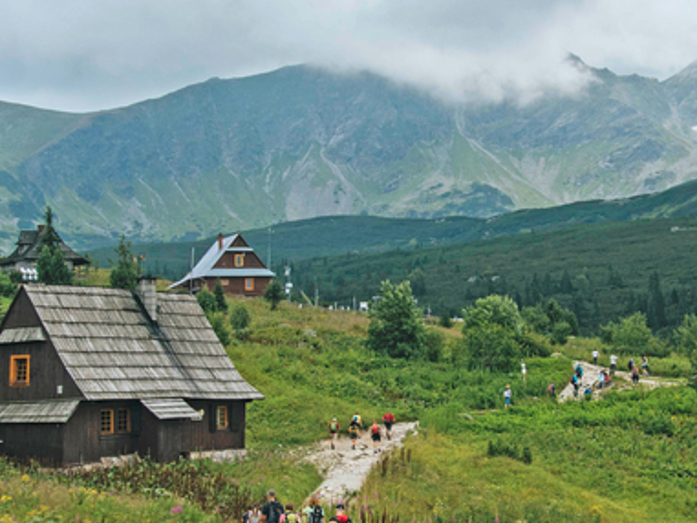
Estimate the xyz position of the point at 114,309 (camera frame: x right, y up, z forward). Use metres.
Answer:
(-9.12, -1.93, 42.66)

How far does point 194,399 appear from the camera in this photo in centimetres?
4173

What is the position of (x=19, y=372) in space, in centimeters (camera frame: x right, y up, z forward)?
(-1193, -407, 3990)

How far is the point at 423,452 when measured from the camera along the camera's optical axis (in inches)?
1606

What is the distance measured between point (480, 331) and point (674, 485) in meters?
29.1

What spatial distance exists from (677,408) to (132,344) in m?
27.3

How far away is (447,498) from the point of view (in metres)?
31.9

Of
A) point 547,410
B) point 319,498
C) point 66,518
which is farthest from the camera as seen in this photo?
point 547,410

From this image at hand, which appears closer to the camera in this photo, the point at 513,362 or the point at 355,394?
the point at 355,394

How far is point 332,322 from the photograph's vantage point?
253 feet

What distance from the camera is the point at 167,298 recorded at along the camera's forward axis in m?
45.2

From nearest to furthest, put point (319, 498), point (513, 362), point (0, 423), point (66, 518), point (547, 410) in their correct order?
point (66, 518) → point (319, 498) → point (0, 423) → point (547, 410) → point (513, 362)

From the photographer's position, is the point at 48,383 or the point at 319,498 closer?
the point at 319,498

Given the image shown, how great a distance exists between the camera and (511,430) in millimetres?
47977

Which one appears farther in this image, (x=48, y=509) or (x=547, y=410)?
(x=547, y=410)

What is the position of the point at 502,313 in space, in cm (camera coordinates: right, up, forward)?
(1039, -353, 7019)

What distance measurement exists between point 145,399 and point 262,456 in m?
4.90

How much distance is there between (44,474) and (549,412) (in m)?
26.9

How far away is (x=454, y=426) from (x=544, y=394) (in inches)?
463

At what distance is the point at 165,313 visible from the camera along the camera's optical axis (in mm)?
44487

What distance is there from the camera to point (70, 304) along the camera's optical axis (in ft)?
136

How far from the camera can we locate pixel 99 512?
59.6 ft

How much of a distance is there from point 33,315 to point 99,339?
2.58 metres
